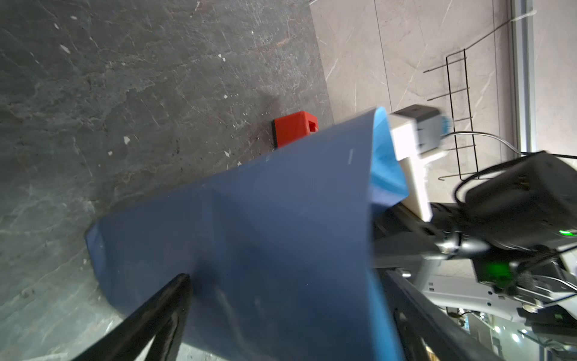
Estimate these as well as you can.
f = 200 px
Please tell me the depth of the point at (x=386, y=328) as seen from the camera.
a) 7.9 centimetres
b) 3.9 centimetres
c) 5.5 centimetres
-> a
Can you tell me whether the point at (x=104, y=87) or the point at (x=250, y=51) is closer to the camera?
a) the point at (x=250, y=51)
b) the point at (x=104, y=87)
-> b
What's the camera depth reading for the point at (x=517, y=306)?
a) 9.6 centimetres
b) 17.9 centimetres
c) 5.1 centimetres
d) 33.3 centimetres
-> d
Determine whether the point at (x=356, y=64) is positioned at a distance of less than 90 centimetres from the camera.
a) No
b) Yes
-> b
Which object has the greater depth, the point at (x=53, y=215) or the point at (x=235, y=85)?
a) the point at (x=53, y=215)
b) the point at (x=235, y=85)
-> b
